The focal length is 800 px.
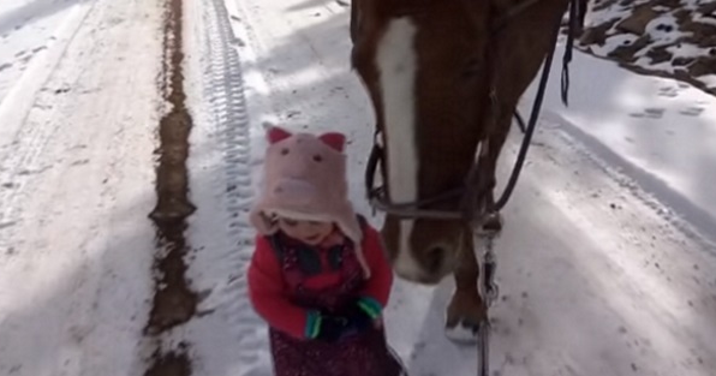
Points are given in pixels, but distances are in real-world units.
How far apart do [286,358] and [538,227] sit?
1806 millimetres

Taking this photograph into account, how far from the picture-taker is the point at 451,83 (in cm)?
198

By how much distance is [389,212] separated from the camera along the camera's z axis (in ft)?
6.81

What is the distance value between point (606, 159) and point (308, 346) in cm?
260

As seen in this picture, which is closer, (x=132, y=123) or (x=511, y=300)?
(x=511, y=300)

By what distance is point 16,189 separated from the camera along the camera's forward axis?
4.62m

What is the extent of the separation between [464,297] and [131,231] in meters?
1.84

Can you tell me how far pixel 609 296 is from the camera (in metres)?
3.23

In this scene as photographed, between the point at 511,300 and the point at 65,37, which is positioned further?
the point at 65,37

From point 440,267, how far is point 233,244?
5.90 ft

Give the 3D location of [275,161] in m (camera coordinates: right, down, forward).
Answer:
(-0.22, -0.07, 2.08)

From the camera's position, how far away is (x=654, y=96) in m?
5.09

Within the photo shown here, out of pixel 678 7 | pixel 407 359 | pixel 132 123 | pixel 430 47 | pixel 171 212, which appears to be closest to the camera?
pixel 430 47

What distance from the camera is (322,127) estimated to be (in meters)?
5.11

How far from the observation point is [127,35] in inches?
316

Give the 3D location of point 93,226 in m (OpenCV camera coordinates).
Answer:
(-1.38, 0.20, 4.16)

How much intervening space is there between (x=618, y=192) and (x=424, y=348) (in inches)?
60.7

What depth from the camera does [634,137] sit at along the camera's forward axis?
14.9 ft

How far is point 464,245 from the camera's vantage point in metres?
2.52

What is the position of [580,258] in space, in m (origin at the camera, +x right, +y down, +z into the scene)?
(0.98, 0.31, 3.49)

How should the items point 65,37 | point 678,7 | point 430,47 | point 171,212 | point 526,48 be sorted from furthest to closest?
point 65,37 → point 678,7 → point 171,212 → point 526,48 → point 430,47

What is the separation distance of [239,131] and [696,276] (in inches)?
114

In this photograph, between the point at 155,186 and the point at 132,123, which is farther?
the point at 132,123
